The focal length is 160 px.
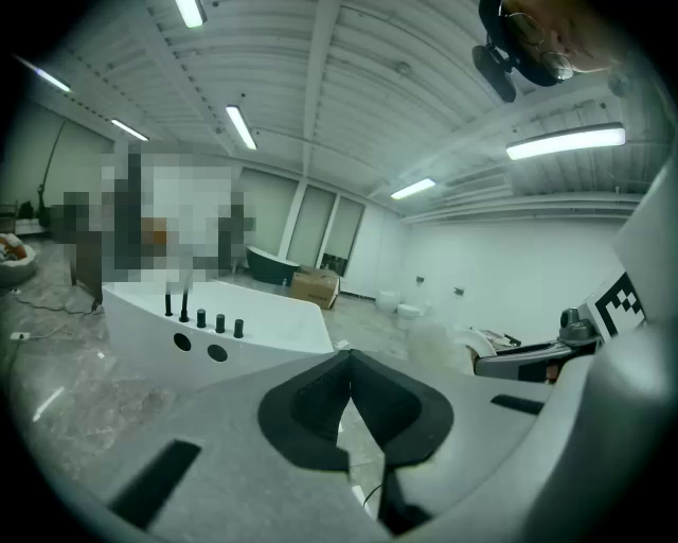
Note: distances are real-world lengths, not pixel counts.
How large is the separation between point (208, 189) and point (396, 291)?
5494 mm

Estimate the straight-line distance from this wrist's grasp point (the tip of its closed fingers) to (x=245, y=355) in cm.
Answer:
79.8

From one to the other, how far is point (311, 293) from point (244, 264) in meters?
2.072

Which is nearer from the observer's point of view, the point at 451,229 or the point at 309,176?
the point at 451,229

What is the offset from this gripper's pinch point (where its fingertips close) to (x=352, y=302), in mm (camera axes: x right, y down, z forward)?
(196, 678, 3635)

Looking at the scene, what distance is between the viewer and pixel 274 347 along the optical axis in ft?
2.226

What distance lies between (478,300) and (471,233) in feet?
4.224

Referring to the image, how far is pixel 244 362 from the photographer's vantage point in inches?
25.49

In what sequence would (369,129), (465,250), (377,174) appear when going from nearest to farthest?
(369,129)
(465,250)
(377,174)

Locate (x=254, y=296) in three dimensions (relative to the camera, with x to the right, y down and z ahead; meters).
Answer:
(-0.748, 0.207, 1.244)

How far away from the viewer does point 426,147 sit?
178.1 centimetres

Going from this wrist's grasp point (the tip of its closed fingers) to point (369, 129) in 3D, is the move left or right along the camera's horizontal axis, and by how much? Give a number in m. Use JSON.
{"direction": "right", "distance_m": 0.351}

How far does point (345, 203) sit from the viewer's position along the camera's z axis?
13.345 ft

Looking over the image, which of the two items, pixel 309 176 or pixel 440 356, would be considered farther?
pixel 309 176

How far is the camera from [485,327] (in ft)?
6.530

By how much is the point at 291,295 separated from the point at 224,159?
12.984ft

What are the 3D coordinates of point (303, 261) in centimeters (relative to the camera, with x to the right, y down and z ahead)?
(-103.6, -27.2, 407.0)

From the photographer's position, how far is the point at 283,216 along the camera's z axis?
3.764 m

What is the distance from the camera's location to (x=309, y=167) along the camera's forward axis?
3357mm

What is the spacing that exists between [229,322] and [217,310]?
14.5 cm

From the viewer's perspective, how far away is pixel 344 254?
430.3cm

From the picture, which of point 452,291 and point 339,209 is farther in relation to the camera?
point 339,209

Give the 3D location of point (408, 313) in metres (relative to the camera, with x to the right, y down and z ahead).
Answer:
(1.202, 0.772, 2.814)

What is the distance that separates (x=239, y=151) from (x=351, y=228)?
11.397ft

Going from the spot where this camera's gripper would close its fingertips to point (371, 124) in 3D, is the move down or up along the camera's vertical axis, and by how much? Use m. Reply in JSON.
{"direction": "up", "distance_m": 2.035}

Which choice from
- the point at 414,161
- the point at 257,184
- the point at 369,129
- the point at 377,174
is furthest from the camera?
the point at 257,184

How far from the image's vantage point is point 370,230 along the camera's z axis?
13.906ft
